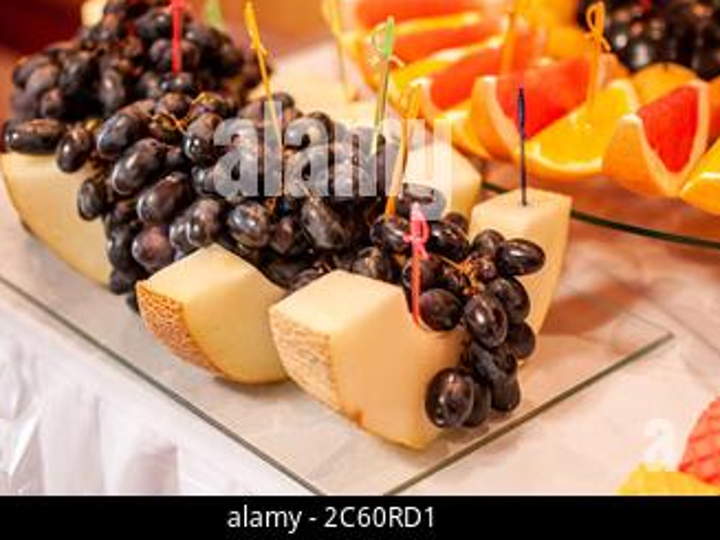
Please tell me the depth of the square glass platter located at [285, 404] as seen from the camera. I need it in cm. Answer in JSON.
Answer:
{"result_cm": 100.6}
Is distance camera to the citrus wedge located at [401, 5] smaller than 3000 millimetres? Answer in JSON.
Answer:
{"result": true}
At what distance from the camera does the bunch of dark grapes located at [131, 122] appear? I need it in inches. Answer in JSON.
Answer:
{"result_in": 40.8}
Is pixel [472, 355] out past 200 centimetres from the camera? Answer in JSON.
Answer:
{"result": false}
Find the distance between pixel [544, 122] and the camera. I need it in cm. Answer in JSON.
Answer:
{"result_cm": 114.7}
